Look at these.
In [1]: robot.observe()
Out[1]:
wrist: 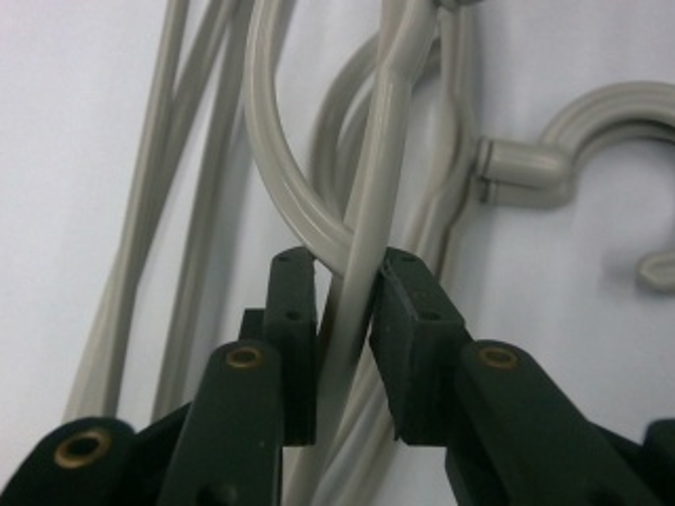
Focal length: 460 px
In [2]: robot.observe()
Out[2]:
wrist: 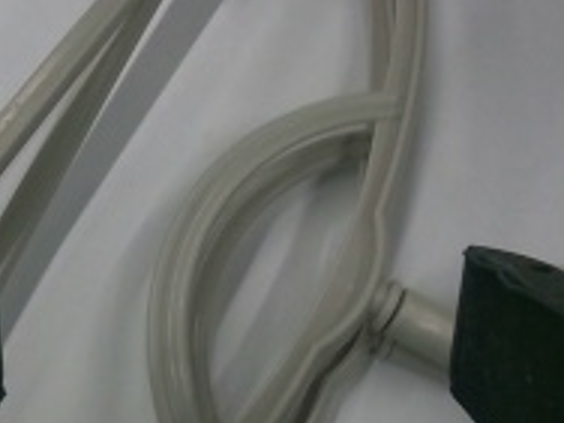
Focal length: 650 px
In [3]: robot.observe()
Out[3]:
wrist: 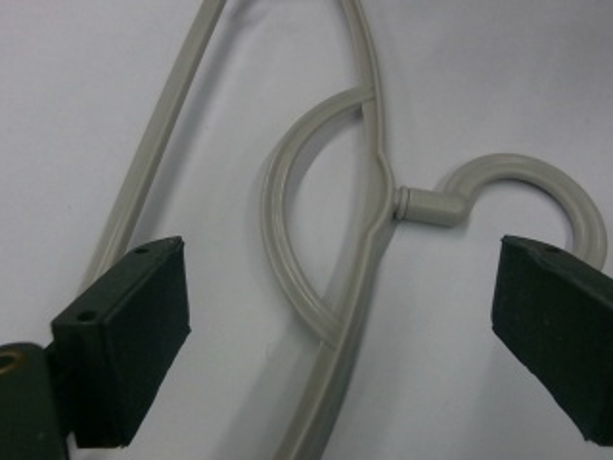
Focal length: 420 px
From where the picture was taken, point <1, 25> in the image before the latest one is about 0.229 m away.
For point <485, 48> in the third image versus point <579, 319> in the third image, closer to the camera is point <579, 319> in the third image.
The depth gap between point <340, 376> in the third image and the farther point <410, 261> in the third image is 0.022 m.
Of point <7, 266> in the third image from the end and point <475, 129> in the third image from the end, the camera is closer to point <475, 129> in the third image from the end.
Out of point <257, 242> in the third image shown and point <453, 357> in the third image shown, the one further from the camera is point <257, 242> in the third image shown.
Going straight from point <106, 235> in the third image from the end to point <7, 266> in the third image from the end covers 0.056 m.
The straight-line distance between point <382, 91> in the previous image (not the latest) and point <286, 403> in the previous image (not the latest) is 0.102 m.
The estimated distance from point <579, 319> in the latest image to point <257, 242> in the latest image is 0.118 m.
